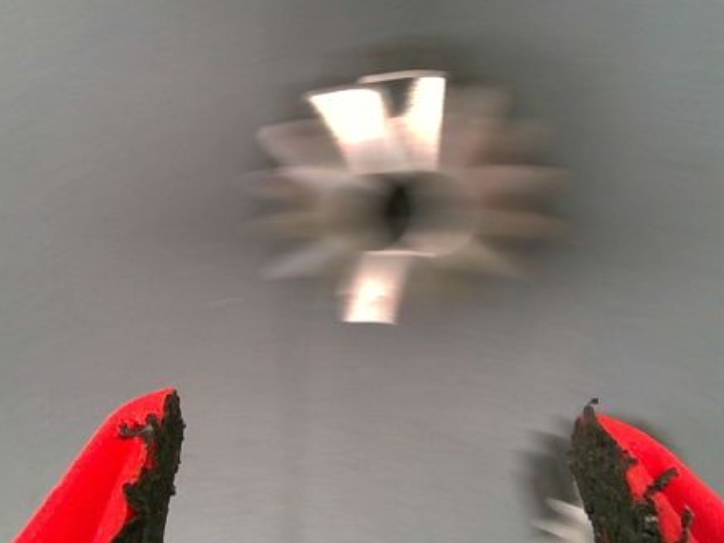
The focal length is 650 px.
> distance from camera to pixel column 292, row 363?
Looks like 18.1 centimeters.
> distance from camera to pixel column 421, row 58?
Looks like 13.7 centimeters.
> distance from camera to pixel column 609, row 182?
Looks like 15.4 centimeters.
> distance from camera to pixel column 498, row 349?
Looks like 17.9 centimeters.
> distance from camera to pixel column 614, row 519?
Looks like 8.4 centimeters.
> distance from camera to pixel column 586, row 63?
Looks like 14.0 centimeters.
